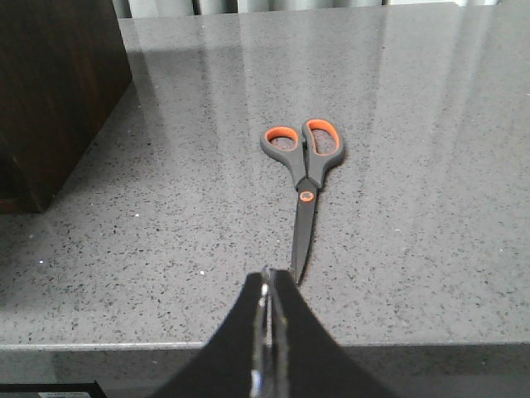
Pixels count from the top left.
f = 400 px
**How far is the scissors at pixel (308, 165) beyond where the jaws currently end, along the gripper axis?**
Close to 9.4 in.

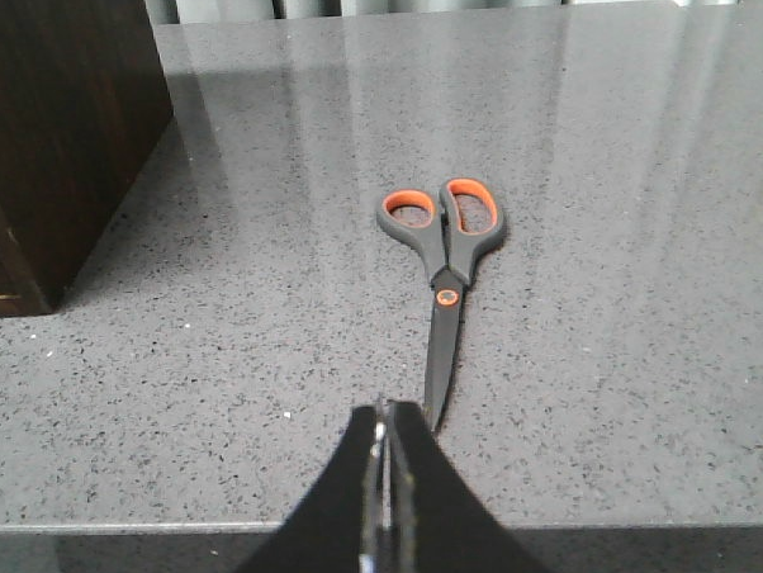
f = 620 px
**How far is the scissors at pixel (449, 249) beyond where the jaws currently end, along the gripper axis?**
Close to 9.5 in.

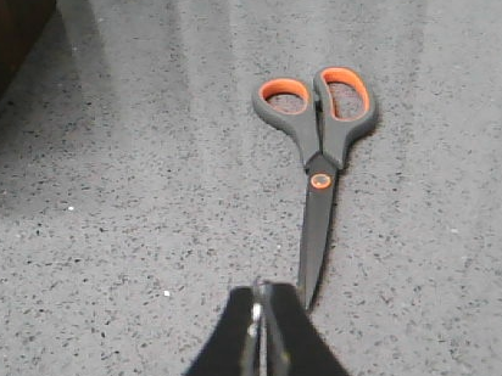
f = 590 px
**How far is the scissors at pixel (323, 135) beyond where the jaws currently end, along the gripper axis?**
Close to 9.3 in.

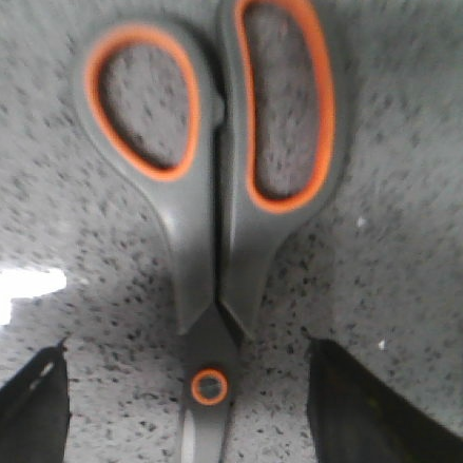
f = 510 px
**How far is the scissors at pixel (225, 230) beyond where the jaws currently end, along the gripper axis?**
Close to 1.6 in.

